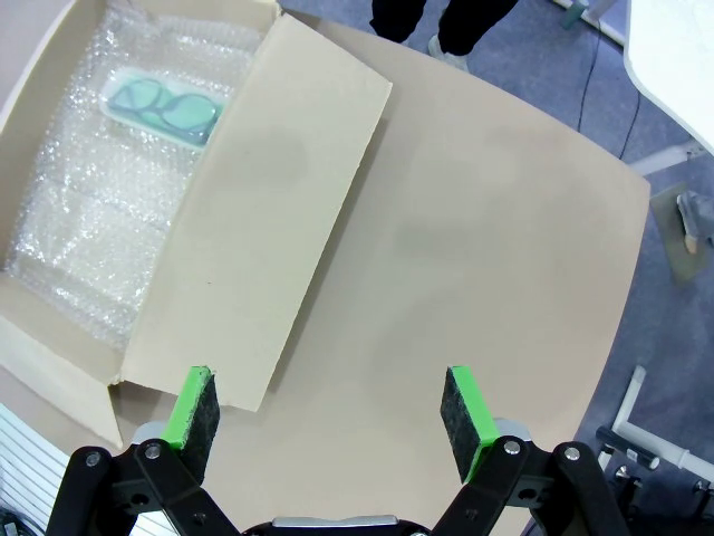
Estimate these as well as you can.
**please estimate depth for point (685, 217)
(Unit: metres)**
approx. 1.288m

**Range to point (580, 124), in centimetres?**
approx. 130.0cm

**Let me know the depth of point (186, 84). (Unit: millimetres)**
approx. 368mm

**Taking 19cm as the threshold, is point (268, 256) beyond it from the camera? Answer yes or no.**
yes

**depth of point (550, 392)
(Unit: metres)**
approx. 0.398m

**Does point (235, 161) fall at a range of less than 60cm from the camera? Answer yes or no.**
yes

